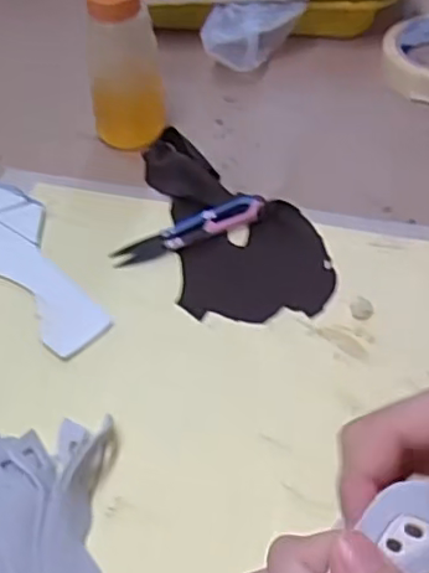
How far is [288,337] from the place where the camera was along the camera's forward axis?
389 mm

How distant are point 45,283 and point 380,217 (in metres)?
0.211

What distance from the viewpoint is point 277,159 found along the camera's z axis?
0.487 m

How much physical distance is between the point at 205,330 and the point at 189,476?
86mm

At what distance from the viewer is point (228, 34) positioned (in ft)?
1.736

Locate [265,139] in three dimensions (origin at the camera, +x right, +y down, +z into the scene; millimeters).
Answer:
(36, -105, 503)

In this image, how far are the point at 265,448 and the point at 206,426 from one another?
1.21 inches

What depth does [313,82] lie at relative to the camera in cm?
55.0

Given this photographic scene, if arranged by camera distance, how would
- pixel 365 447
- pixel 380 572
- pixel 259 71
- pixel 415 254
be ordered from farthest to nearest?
1. pixel 259 71
2. pixel 415 254
3. pixel 365 447
4. pixel 380 572

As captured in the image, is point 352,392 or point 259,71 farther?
point 259,71

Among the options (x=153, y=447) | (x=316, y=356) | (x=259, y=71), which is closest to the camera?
(x=153, y=447)

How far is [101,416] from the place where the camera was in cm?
35.7

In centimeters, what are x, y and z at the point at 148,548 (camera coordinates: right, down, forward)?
(-3.0, 11.6, 31.8)

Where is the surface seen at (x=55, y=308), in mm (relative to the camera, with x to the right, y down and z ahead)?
(-93, 12, 404)

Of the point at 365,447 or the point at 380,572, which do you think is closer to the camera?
the point at 380,572

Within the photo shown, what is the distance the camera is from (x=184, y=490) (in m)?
0.333

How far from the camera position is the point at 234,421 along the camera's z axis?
358mm

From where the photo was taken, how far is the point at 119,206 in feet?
1.512

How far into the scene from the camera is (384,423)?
24.3 centimetres

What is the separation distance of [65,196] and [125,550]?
240mm

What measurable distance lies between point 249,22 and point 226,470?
13.76 inches

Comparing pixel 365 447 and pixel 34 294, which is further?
pixel 34 294

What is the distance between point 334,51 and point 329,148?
0.130 metres
